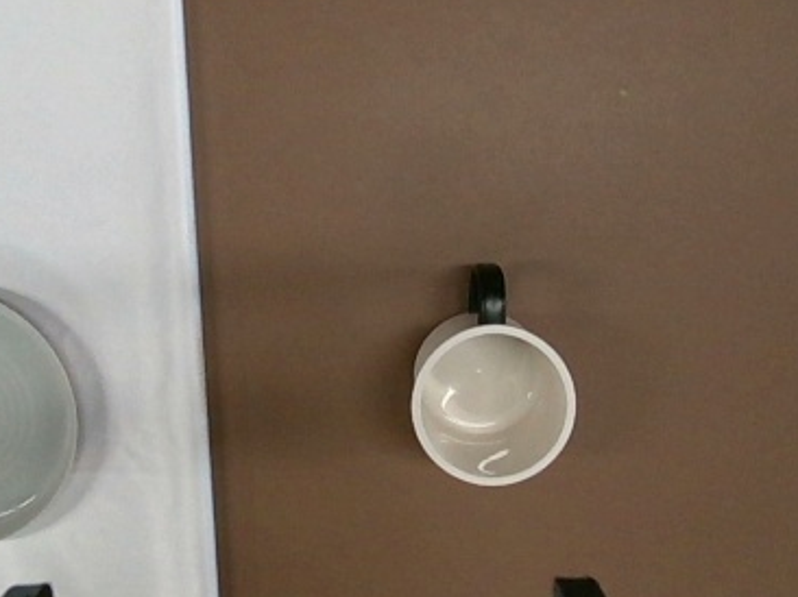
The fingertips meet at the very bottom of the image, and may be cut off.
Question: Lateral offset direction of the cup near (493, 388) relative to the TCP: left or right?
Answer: Right.

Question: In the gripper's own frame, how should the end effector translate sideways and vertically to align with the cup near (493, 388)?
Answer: Right 10.4cm, then down 5.4cm.

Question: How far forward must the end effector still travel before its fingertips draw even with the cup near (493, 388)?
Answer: 40.0cm.

